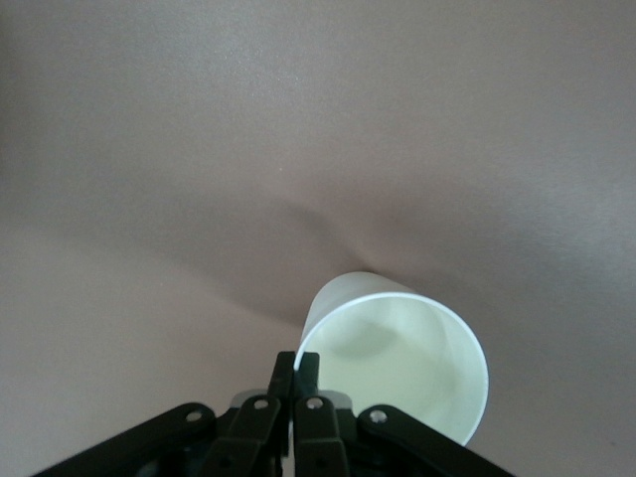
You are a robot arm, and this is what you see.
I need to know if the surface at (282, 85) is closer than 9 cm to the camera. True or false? false
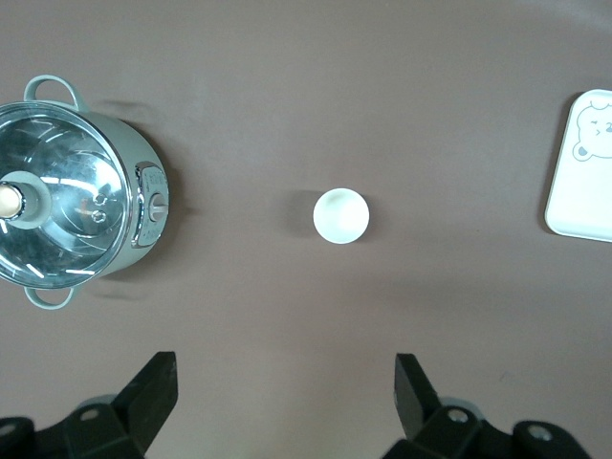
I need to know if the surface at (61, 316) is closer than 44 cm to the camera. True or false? false
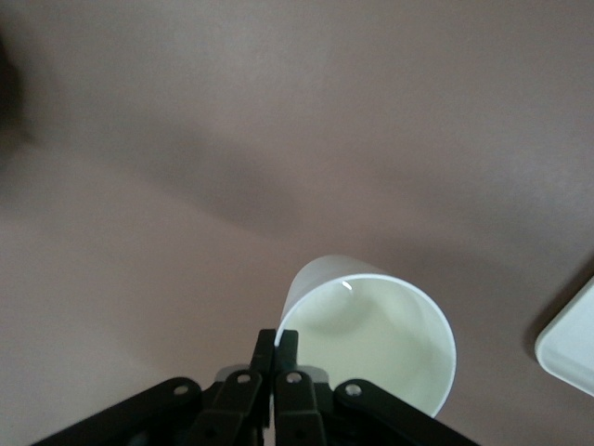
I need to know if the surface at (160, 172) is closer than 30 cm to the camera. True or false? false
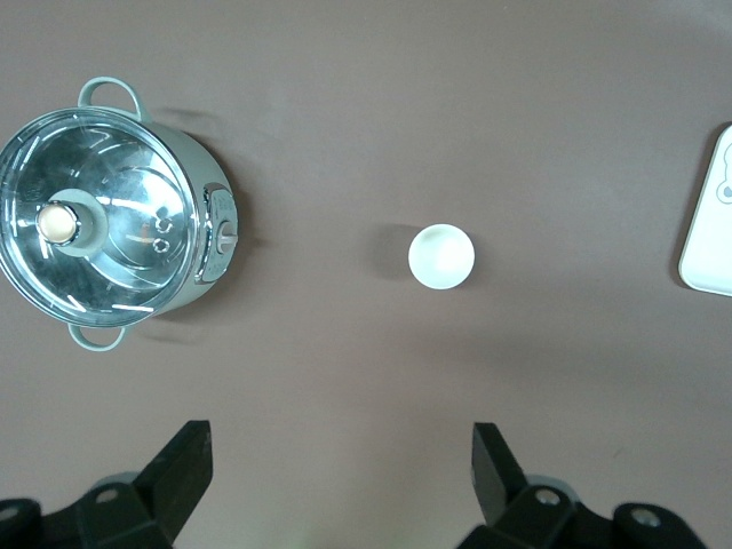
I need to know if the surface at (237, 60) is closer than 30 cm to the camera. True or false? false
